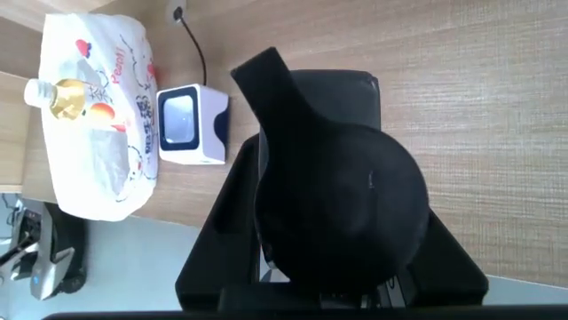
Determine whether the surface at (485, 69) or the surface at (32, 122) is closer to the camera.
The surface at (485, 69) is closer.
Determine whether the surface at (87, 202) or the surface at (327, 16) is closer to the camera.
The surface at (327, 16) is closer.
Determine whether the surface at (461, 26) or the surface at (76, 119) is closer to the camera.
The surface at (461, 26) is closer.
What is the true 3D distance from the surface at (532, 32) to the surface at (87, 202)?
The distance is about 0.654 m.
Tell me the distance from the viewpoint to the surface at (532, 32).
Somewhere near 0.285 m.
